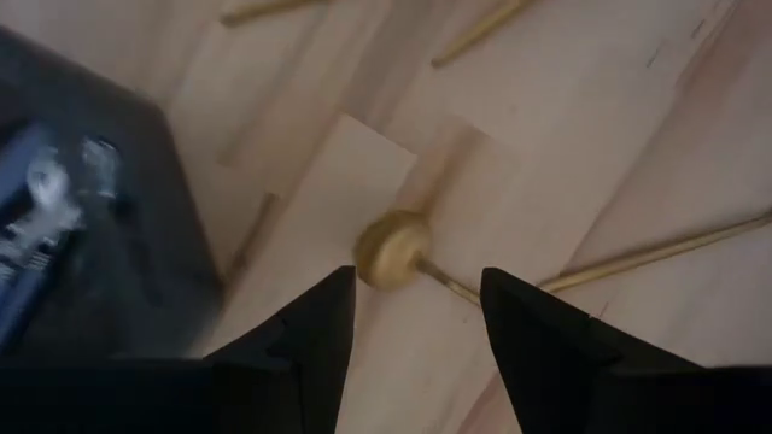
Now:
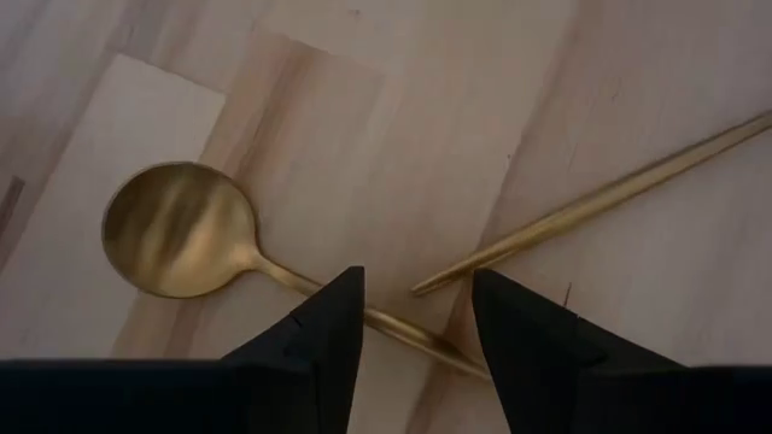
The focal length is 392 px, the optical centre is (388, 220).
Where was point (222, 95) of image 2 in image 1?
[415, 156]
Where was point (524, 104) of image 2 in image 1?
[609, 191]
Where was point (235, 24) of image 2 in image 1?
[430, 105]
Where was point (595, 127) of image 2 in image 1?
[648, 212]
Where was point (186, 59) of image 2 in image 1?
[392, 125]
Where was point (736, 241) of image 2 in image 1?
[709, 293]
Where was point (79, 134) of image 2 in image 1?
[314, 169]
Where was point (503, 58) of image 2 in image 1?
[604, 158]
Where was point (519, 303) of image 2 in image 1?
on the gripper
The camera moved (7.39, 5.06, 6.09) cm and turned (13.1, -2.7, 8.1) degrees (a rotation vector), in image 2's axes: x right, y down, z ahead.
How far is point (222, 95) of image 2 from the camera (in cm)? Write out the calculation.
In image 1: (415, 156)
Lens distortion: small
Corrected for the turn = (415, 156) rotated by (-13.1, 2.7, -8.1) degrees = (430, 241)
Disparity in x = 430 - 222 = 208 px
Pixels from centre = 430 - 388 = 42 px
Depth = (focal length * move right - pixels from centre * move ahead) / disparity = (392 * 7.39 - 42 * 6.09) / 208 = (2896.88 - 255.78) / 208 = 2641.1 / 208 = 12.7 cm
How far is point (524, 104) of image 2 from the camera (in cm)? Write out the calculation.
In image 1: (609, 191)
Lens distortion: small
Corrected for the turn = (609, 191) rotated by (-13.1, 2.7, -8.1) degrees = (634, 248)
Disparity in y = 248 - 104 = 144 px
Pixels from centre = 248 - 220 = 28 px
Depth = (focal length * move down - pixels from centre * move ahead) / disparity = (392 * 5.06 - 28 * 6.09) / 144 = (1983.52 - 170.52) / 144 = 1813 / 144 = 12.6 cm
